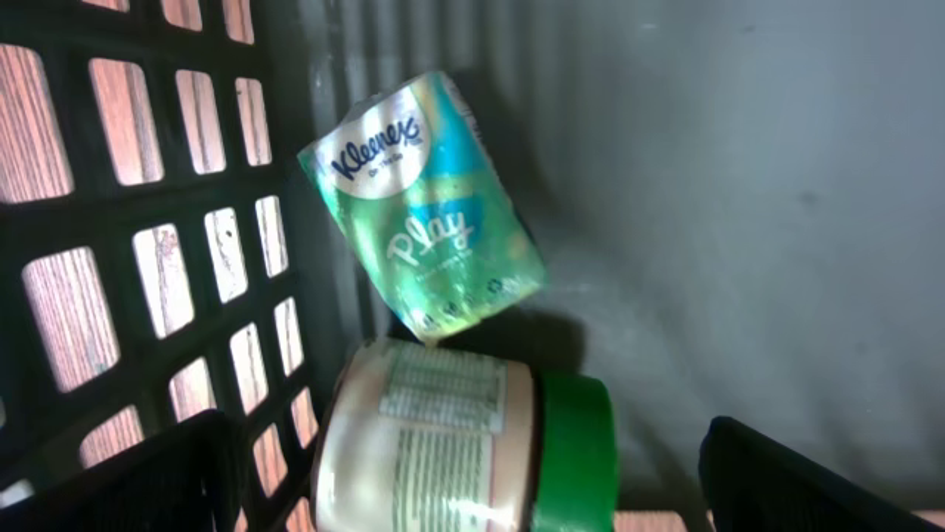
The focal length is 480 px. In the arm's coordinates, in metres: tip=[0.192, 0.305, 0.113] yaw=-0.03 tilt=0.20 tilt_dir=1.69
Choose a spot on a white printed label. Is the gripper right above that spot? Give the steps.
White printed label: pixel (372, 155)
Where the gripper would land: (478, 324)
Offset right in the image: about -0.033 m
Offset up in the image: about 0.052 m
Image right, in the arm's axes = (cos(yaw), sin(yaw)) = (cos(-0.03), sin(-0.03)) = (1.000, -0.030)
Image up, in the arm's axes = (-sin(yaw), cos(yaw)) = (0.030, 1.000)
Move = offset right * image right + offset up * image up = -0.033 * (1.000, -0.030) + 0.052 * (0.030, 1.000) = (-0.031, 0.053) m
New position = tip + move = (0.192, 0.305) + (-0.031, 0.053) = (0.161, 0.358) m
Length of the move = sqrt((-0.031)^2 + 0.053^2) = 0.061 m
Lined up (within 0.02 m)? 0.061 >= 0.02, so no
